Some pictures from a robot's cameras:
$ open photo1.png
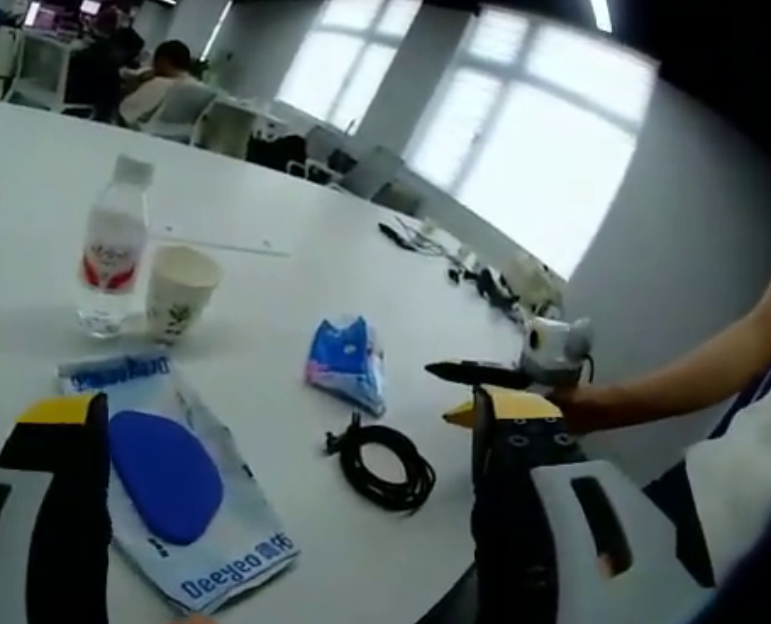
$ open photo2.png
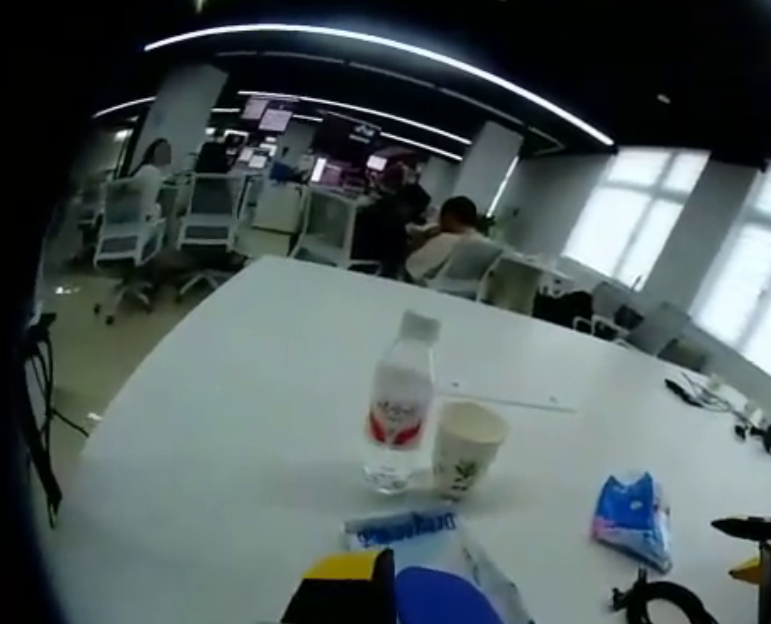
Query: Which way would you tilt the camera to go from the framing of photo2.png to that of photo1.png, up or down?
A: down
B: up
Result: A
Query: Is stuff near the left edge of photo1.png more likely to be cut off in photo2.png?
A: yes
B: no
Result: B
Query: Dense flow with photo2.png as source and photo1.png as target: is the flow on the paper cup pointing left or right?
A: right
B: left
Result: B
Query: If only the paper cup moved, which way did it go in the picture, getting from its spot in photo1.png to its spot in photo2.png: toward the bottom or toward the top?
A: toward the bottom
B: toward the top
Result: A
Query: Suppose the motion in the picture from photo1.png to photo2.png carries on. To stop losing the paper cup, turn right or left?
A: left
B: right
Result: B
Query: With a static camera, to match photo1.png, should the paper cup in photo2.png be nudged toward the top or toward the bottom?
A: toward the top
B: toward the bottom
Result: A
